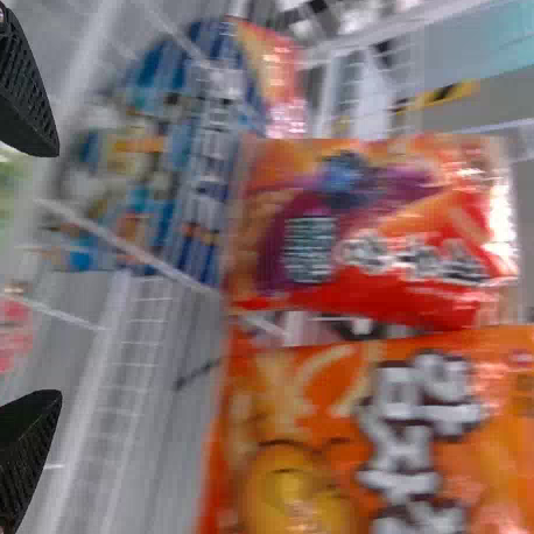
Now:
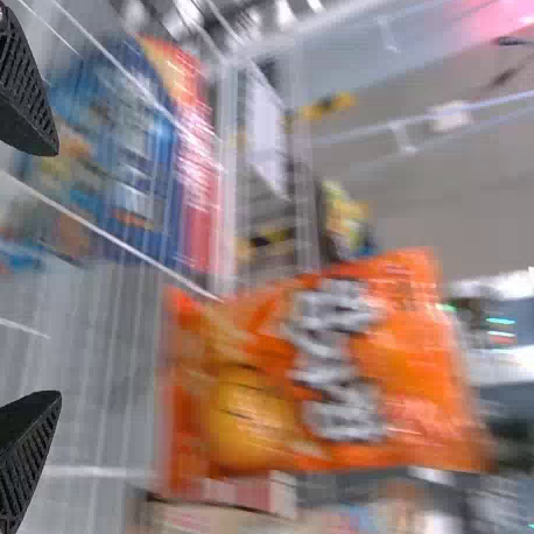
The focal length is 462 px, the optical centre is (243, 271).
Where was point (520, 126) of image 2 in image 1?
out of view
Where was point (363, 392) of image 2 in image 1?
[453, 522]
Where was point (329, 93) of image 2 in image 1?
[451, 82]
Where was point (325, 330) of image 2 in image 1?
[412, 425]
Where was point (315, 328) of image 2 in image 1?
[399, 419]
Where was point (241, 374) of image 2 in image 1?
[296, 458]
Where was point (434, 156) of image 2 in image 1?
out of view
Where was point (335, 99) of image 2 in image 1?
[457, 89]
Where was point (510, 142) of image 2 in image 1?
out of view
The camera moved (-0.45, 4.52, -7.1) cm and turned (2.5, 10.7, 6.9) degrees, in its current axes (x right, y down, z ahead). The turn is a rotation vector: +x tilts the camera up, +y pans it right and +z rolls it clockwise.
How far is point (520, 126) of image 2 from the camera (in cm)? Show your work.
Same point in image 1: out of view, so can't triangulate
Estimated depth ≈ 158.3 cm
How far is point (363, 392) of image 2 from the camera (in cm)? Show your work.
Same point in image 1: (453, 522)
Lens distortion: small
With the camera's turn undone = (453, 522) rotated by (-2.5, -10.7, -6.9) degrees = (387, 509)
Parallax in y = 509 - 392 = 117 px
Pixels from centre = 509 - 271 = 238 px
Depth = (focal length * move down - pixels from centre * move ahead) / parallax = (462 * 4.52 - 238 * (-7.1)) / 117 = (2088.24 - (-1689.8)) / 117 = 3778.04 / 117 = 32.3 cm
